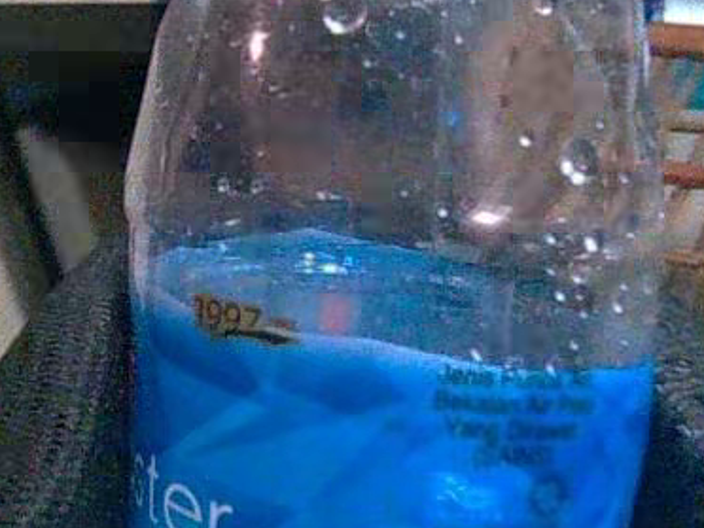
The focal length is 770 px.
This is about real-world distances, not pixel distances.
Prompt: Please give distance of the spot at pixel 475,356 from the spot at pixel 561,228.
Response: About 0.5 inches.

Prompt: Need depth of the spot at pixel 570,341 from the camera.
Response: I'd estimate 2.5 inches.

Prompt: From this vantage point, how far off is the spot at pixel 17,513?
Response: 2.2 inches or so.

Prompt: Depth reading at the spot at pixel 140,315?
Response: Approximately 2.6 inches.

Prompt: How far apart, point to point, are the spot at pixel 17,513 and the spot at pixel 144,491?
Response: About 0.5 inches.

